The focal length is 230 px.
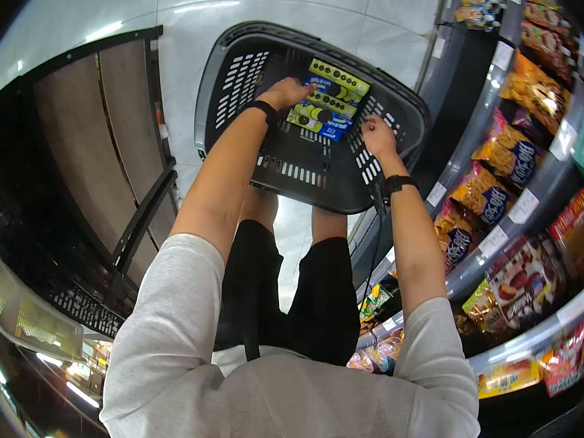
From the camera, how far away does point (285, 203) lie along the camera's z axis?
137.9cm

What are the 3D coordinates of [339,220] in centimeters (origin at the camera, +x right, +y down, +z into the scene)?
(14.3, 0.3, 67.1)

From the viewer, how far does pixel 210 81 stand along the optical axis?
0.38 m

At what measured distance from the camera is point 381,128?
462mm

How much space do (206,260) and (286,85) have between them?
1.209ft

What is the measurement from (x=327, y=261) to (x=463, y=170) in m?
0.50

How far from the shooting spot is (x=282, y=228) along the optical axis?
4.764 ft

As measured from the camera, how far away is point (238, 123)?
0.30m

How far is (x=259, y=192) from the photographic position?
719 mm

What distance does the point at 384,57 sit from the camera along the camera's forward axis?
0.61 m

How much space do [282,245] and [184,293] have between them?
53.47 inches

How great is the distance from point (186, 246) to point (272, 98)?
0.969 feet

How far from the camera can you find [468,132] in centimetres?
46.4

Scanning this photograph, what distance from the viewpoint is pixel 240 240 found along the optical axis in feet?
1.84

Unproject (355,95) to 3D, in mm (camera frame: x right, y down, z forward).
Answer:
(229, -446, 698)

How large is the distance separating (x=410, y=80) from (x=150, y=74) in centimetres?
105.5

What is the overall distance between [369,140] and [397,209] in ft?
0.59

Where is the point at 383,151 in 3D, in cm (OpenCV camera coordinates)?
(19.4, -14.4, 43.3)
